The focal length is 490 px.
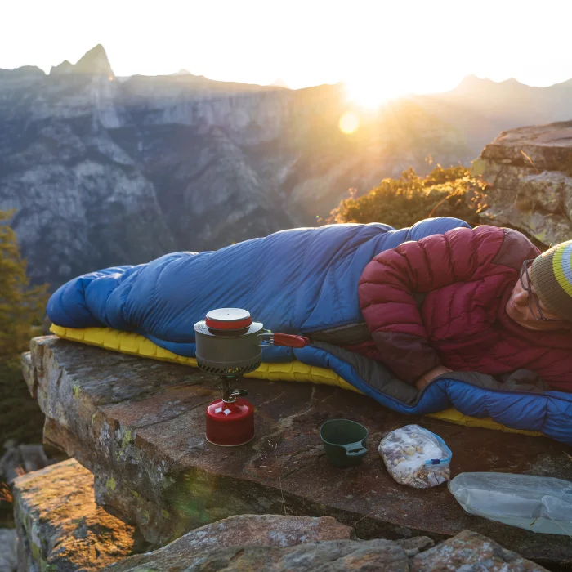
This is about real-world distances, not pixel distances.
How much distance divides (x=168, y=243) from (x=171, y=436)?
153 ft

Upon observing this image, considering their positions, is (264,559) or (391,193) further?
(391,193)

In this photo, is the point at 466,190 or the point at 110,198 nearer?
the point at 466,190

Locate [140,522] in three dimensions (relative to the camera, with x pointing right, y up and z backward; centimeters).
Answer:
(-75, -122, -253)

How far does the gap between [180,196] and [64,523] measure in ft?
162

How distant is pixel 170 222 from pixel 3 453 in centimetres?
4137

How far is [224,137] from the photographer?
53.0 metres

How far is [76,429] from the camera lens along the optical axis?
2984 mm

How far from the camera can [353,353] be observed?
8.33ft

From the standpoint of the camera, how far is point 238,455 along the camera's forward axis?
2.15 metres

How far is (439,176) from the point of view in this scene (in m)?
7.39

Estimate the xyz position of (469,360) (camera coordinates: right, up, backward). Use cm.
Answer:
(89, -36, -237)

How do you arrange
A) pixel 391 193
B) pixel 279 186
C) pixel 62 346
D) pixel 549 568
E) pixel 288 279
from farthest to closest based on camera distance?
pixel 279 186
pixel 391 193
pixel 62 346
pixel 288 279
pixel 549 568

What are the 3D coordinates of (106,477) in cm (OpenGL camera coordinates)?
(-100, -107, -273)

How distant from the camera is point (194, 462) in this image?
212cm

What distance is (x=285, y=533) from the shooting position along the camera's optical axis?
1540 millimetres

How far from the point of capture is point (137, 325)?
3.24 m

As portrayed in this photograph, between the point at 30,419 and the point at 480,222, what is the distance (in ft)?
30.5

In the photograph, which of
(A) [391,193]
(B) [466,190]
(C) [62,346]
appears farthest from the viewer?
(A) [391,193]

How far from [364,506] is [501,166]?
4.09 meters

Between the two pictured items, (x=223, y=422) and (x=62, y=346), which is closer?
(x=223, y=422)

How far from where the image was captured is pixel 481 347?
2.35 meters

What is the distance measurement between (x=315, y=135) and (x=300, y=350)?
2046 inches
